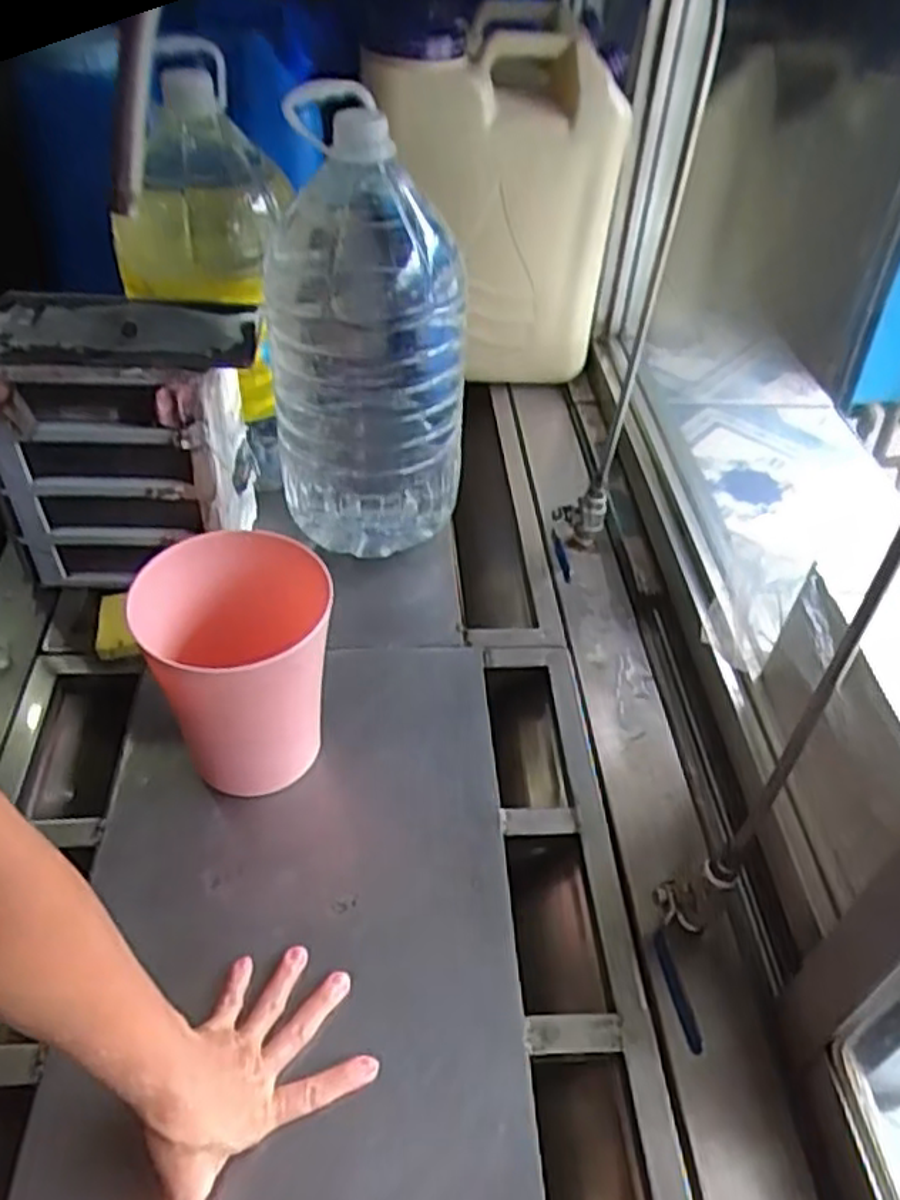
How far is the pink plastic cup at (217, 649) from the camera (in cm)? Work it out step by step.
Edges: (229, 531), (230, 796)
Physical span ≈ 21.6 cm
Span in pixels = √((230 - 229)² + (796 - 531)²) = 265 px
Focal length ≈ 860 px
Depth = focal length · physical span / span in pixels = 860 · 21.6 / 265 = 70.1 cm
